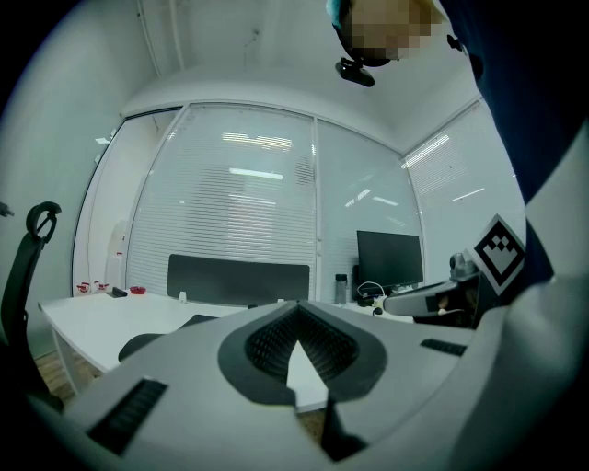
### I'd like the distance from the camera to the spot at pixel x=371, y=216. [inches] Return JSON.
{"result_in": 41.1}

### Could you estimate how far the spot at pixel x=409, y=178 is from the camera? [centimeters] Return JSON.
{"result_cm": 136.8}

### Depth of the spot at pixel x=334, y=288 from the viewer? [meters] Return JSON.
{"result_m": 0.841}

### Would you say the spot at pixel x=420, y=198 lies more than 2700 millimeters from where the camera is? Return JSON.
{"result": false}

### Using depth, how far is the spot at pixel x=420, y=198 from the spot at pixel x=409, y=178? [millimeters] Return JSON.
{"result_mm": 282}

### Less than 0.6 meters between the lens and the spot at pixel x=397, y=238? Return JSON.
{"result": false}

